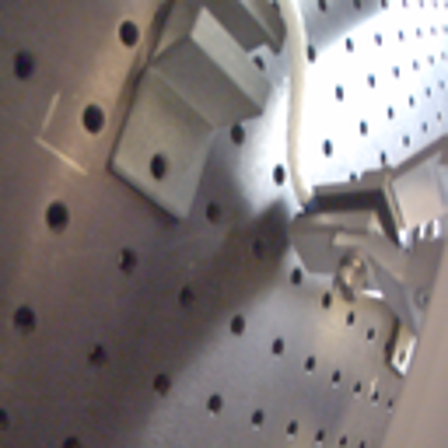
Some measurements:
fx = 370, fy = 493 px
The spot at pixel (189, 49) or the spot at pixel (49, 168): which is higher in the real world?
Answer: the spot at pixel (189, 49)
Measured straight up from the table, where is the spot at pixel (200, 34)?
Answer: 0.028 m
